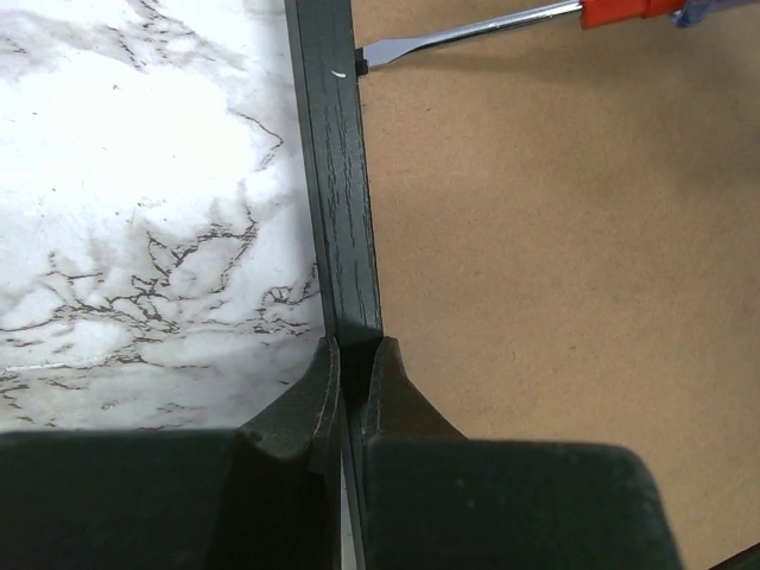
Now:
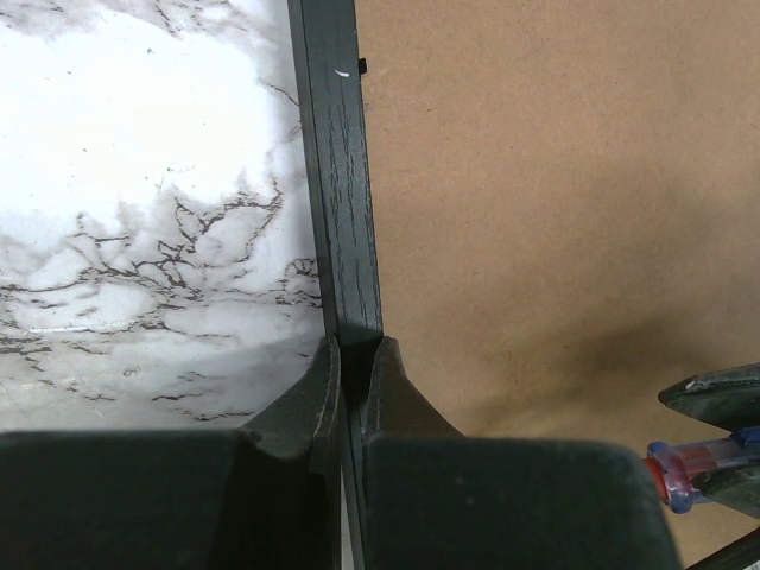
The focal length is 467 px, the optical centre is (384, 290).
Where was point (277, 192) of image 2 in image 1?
[251, 222]
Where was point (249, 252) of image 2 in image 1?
[225, 282]
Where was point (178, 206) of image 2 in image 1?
[150, 240]
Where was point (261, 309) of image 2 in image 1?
[239, 338]
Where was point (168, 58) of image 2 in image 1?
[134, 93]
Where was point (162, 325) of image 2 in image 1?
[138, 359]
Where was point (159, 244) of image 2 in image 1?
[133, 278]
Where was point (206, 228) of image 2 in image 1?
[179, 261]
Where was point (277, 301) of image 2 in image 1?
[255, 330]
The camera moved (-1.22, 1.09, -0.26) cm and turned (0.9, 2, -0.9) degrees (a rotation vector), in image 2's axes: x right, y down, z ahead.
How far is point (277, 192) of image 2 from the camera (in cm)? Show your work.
Same point in image 1: (251, 222)
Lens distortion: small
Corrected for the turn = (251, 222) rotated by (-0.9, -2, 0.9) degrees = (235, 227)
Shift in x = 235 − 277 = -42 px
Pixels from centre = 235 − 384 = -149 px
Depth = (focal length × move right − pixels from centre × move ahead) ÷ shift = (467 × (-1.22) − (-149) × (-0.26)) ÷ (-42) = (-569.74 − 38.74) ÷ (-42) = -608.48 ÷ (-42) = 14.5 cm
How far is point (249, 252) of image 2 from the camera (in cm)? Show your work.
Same point in image 1: (225, 282)
Lens distortion: small
Corrected for the turn = (225, 282) rotated by (-0.9, -2, 0.9) degrees = (207, 287)
Shift in x = 207 − 249 = -42 px
Pixels from centre = 207 − 384 = -177 px
Depth = (focal length × move right − pixels from centre × move ahead) ÷ shift = (467 × (-1.22) − (-177) × (-0.26)) ÷ (-42) = (-569.74 − 46.02) ÷ (-42) = -615.76 ÷ (-42) = 14.7 cm
